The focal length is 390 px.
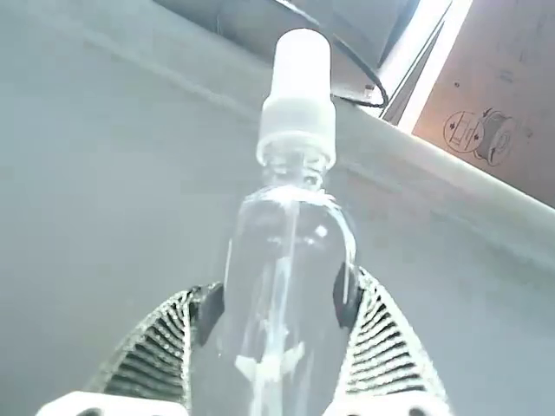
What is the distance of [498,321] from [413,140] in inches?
5.45

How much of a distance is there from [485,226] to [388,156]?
0.075 m

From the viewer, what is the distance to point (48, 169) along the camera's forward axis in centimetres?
22.6

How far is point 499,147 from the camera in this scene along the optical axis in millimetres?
304

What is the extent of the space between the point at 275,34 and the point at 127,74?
0.299 feet

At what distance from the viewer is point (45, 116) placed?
0.739 ft

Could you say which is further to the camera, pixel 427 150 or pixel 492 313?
pixel 492 313

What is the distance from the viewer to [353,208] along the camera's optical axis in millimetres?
246

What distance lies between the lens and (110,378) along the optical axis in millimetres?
82

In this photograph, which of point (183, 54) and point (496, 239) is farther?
point (496, 239)

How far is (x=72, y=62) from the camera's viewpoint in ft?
0.739

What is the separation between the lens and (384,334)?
96 mm

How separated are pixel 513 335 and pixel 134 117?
28.2 centimetres

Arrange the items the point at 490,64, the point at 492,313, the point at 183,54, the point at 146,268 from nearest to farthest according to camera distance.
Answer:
1. the point at 183,54
2. the point at 146,268
3. the point at 492,313
4. the point at 490,64

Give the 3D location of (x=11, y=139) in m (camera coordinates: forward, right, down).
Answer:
(0.224, -0.158, -0.040)

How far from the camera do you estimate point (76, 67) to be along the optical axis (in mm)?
226

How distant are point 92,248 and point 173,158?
0.232 feet

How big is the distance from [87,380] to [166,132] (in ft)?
0.502

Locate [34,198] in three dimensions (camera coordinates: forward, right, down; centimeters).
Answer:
(22.6, -14.6, -0.6)

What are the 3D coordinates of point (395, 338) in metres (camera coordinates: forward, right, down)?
(0.094, 0.026, 0.031)

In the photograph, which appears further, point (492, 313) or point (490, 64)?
point (490, 64)

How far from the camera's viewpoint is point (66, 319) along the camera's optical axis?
0.750 feet

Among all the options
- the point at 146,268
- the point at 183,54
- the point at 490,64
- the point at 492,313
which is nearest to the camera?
the point at 183,54
